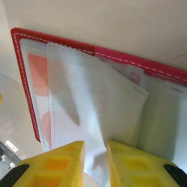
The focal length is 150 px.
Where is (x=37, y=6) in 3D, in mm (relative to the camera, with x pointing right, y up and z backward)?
(-30, 47, -83)

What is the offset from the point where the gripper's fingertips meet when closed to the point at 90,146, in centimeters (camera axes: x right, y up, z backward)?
(-0.4, -0.2, -0.9)

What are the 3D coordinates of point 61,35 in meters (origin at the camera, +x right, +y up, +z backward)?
(-0.018, 0.031, -0.083)

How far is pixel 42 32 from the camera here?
0.089m

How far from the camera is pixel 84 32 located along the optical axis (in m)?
0.073

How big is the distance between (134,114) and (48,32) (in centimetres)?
6.5

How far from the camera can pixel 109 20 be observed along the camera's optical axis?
6.4 centimetres

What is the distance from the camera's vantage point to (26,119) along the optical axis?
16.2 cm

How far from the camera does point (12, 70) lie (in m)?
0.131

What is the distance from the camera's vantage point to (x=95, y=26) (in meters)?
0.069

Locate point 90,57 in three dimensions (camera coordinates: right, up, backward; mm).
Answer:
(-1, 17, -73)

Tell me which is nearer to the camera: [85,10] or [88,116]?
[85,10]

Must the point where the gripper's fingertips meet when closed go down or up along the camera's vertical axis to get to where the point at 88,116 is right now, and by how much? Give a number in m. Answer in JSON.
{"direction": "up", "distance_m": 0.020}

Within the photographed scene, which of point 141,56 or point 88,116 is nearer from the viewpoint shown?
point 141,56

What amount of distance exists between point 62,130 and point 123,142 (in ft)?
0.166

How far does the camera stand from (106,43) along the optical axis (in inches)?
2.73

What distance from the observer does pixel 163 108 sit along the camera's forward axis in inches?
2.55

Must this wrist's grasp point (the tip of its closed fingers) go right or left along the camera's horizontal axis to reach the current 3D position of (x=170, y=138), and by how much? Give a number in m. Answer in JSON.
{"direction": "right", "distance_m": 0.033}

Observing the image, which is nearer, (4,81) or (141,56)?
(141,56)

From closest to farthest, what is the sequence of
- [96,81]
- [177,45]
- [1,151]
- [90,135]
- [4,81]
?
1. [177,45]
2. [96,81]
3. [90,135]
4. [4,81]
5. [1,151]

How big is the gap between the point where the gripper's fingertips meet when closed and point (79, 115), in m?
0.023

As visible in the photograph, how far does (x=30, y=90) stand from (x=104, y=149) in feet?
0.235

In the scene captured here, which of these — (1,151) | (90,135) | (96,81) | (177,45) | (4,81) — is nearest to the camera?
(177,45)

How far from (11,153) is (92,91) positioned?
0.263m

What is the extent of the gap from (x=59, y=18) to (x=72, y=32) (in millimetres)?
10

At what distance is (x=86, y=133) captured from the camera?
9.9 cm

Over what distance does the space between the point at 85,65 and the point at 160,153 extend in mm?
57
